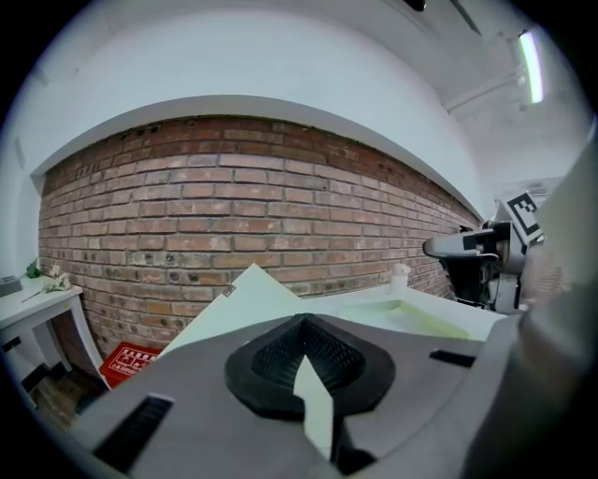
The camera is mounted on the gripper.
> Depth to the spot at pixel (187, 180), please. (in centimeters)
38.5 centimeters.
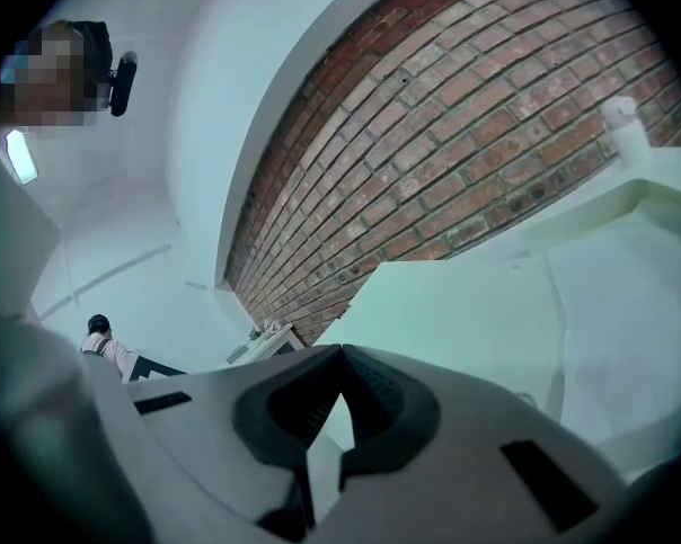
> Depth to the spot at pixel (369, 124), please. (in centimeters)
35.5 centimeters.
